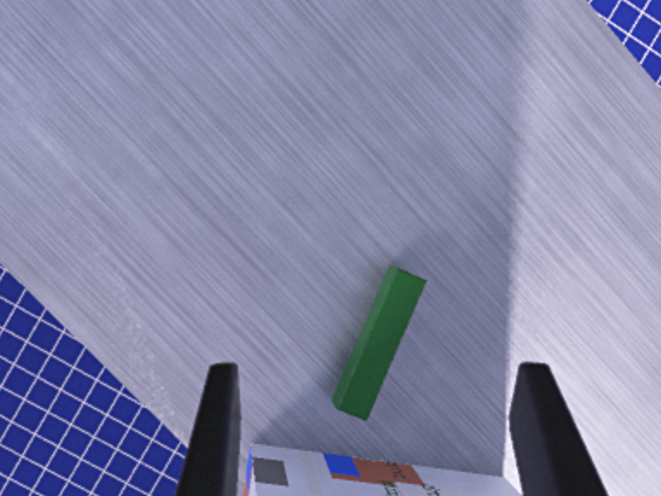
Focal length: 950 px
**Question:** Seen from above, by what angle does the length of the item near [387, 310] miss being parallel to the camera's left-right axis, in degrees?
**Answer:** 67

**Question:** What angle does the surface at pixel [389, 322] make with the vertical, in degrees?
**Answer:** 90

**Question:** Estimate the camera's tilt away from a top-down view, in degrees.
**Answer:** 7

